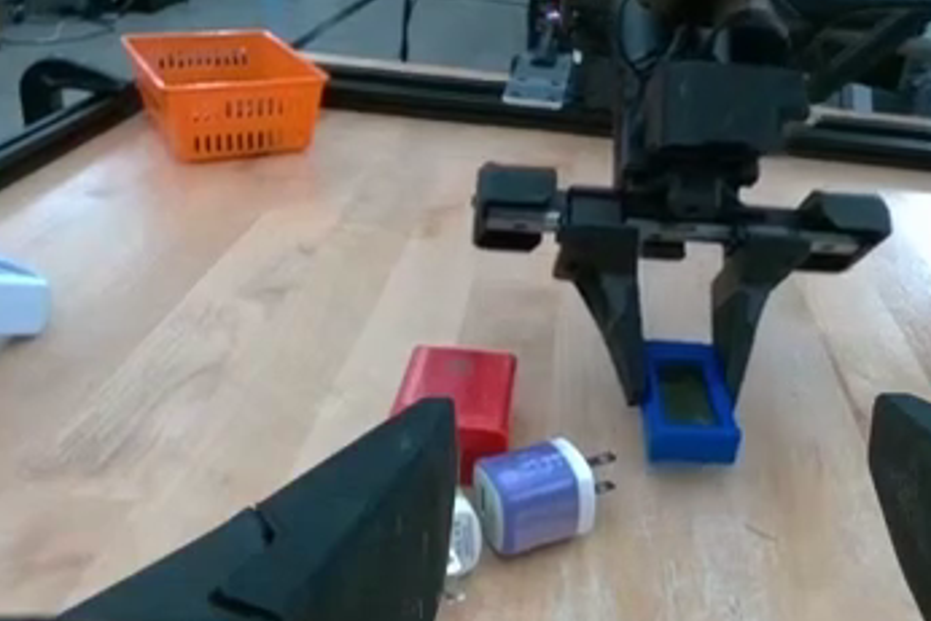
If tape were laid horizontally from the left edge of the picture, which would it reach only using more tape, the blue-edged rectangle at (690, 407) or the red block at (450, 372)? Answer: the blue-edged rectangle
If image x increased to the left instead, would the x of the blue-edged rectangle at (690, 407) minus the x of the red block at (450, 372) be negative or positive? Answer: negative
